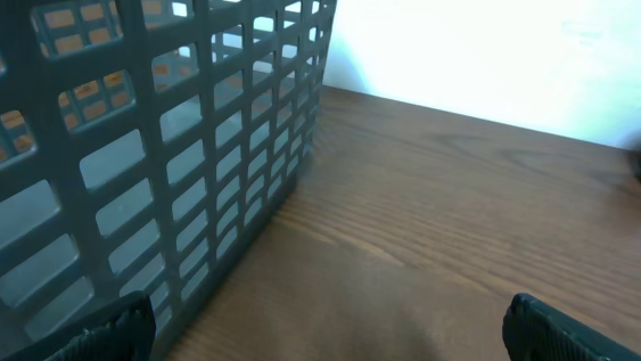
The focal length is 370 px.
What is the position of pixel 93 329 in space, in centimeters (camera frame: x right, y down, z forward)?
(-4.7, 3.1, 7.7)

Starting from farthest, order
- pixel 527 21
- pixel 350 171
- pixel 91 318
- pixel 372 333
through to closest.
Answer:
pixel 527 21
pixel 350 171
pixel 372 333
pixel 91 318

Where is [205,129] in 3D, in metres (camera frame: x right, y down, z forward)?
(-0.056, -0.025, 0.180)

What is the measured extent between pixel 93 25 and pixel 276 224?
251 millimetres

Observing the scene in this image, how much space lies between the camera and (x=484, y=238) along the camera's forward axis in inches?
14.04

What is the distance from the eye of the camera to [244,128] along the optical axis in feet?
0.72

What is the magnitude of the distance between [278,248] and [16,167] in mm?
243

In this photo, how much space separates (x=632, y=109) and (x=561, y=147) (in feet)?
0.33

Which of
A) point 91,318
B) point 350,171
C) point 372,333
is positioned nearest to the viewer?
point 91,318

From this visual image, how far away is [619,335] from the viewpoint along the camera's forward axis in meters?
0.28

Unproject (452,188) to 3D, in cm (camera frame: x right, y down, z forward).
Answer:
(15.2, 0.9, 42.2)

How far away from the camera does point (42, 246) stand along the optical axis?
0.12 meters

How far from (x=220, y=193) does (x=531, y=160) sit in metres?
0.43

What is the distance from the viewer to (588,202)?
417 millimetres

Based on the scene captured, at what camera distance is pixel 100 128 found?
12.2 centimetres

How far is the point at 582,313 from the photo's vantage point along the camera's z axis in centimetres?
29.1

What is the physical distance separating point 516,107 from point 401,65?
18.7 centimetres

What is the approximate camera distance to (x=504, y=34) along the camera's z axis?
19.97 inches

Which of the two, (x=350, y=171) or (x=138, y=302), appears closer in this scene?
(x=138, y=302)

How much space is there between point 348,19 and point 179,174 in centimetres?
48.2

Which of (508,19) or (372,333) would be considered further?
(508,19)

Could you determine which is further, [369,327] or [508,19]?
[508,19]

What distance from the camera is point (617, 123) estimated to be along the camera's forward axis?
513mm
